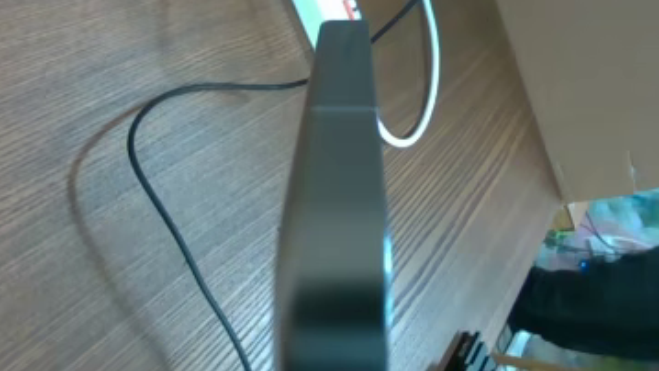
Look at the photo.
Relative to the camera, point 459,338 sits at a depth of 635 millimetres.
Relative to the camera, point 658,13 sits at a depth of 731 millimetres.
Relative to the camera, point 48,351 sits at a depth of 317 millimetres.
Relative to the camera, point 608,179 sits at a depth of 877 millimetres.
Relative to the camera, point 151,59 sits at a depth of 396 millimetres.
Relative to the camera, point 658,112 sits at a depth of 792 millimetres.
